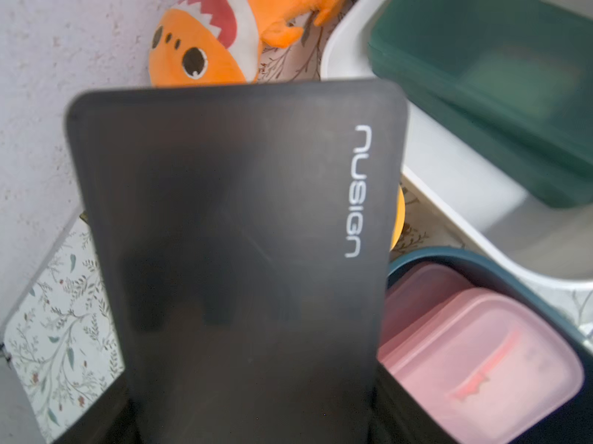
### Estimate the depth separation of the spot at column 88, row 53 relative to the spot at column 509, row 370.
0.073 m

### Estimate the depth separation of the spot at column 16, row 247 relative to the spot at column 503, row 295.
0.140 m

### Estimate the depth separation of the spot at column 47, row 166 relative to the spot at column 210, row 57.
0.084 m

